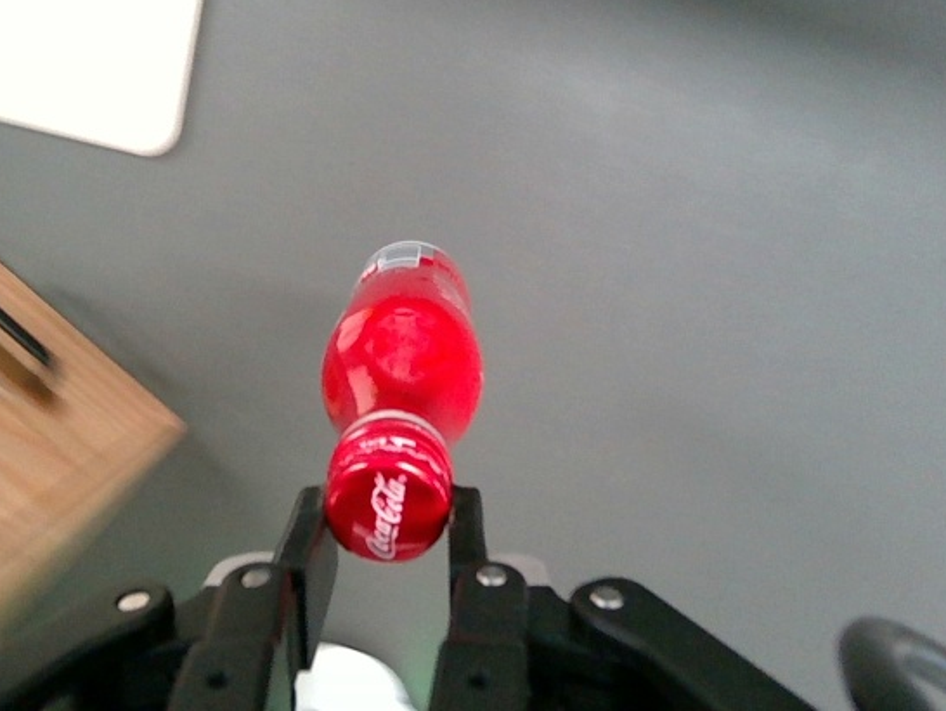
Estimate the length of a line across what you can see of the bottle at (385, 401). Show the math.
Real size ≈ 4.6 cm
Endpoints: (324, 401), (479, 401)
Apparent size = 479 - 324 = 155 px
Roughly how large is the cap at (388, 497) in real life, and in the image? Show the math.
Real size ≈ 3.2 cm
Endpoints: (388, 411), (388, 560)
Apparent size = 560 - 411 = 149 px
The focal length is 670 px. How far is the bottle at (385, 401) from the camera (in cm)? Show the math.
Distance from the camera = focal length * real size / apparent size = 670 * 4.6 / 155 = 19.9 cm
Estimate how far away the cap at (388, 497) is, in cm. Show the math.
Distance from the camera = focal length * real size / apparent size = 670 * 3.2 / 149 = 14.4 cm
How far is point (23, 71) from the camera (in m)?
0.595
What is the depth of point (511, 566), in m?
0.115
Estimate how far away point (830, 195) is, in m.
0.569
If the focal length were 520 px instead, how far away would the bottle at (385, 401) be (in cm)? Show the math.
Distance from the camera = focal length * real size / apparent size = 520 * 4.6 / 155 = 15.4 cm
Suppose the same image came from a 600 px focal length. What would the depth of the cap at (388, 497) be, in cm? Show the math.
Distance from the camera = focal length * real size / apparent size = 600 * 3.2 / 149 = 12.9 cm
